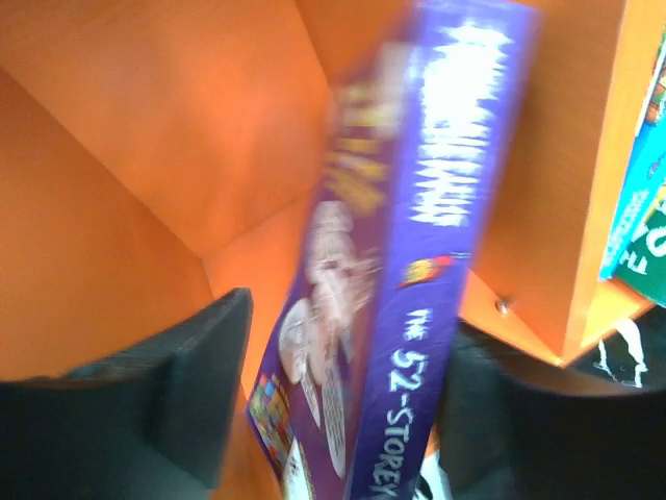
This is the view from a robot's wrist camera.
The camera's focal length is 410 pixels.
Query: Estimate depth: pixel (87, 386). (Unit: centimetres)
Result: 6.1cm
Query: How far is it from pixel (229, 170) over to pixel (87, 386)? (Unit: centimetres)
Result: 26.8cm
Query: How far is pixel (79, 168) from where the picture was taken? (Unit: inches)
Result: 9.1in
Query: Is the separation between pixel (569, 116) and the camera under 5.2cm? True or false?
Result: false
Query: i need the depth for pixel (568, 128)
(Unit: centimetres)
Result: 10.7cm
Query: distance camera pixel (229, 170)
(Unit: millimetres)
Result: 312mm
